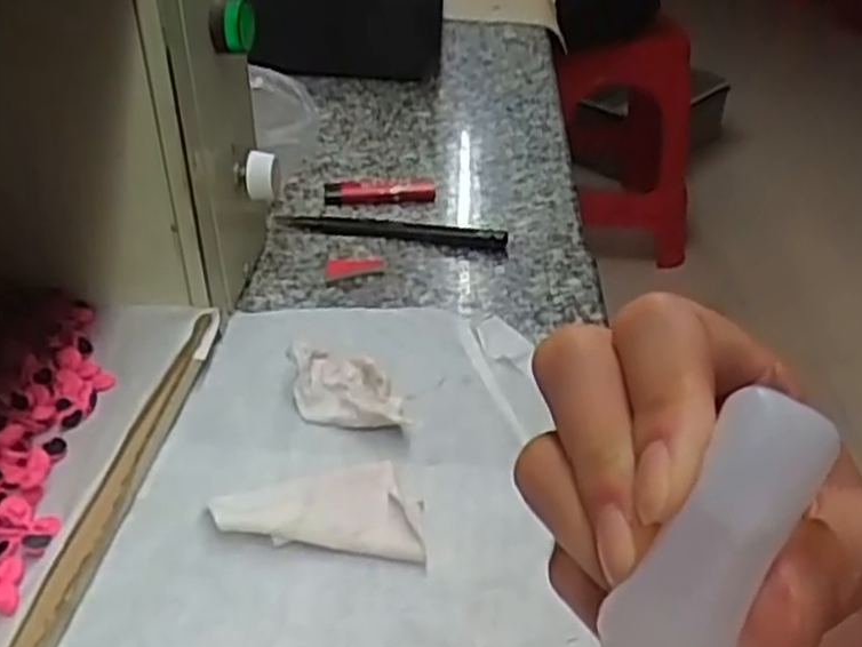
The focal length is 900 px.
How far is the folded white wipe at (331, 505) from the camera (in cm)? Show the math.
Endpoints: (209, 501), (421, 529)
True size ~ 9.0 cm
Apparent size = sqrt((421 - 209)**2 + (529 - 501)**2) = 214 px
Distance = focal length * true size / apparent size = 900 * 9.0 / 214 = 37.9 cm
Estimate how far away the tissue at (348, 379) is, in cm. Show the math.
Endpoints: (293, 393), (408, 421)
True size ~ 5.6 cm
Apparent size = sqrt((408 - 293)**2 + (421 - 393)**2) = 118 px
Distance = focal length * true size / apparent size = 900 * 5.6 / 118 = 42.7 cm
